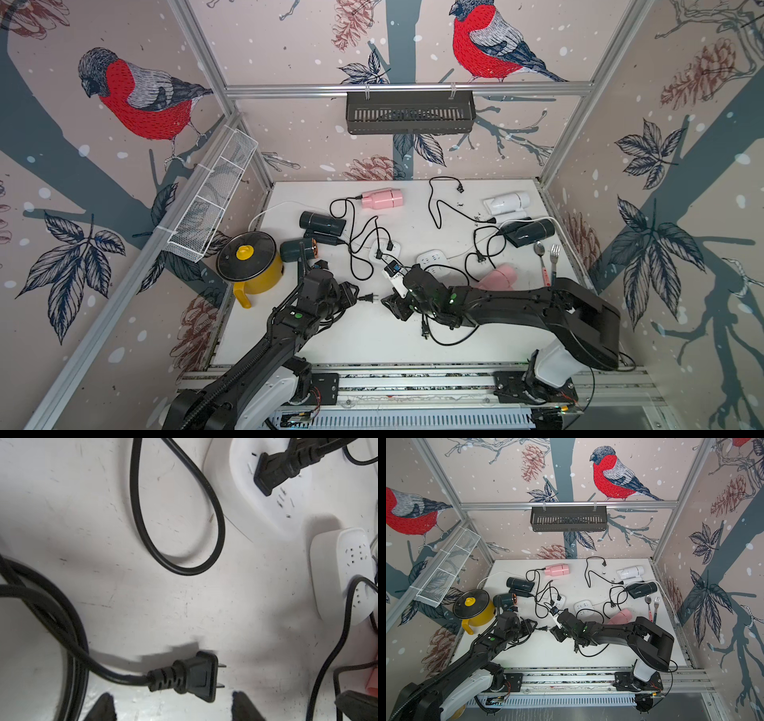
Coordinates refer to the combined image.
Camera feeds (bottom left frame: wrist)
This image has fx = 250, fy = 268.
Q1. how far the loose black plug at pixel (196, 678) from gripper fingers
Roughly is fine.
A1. 6 cm

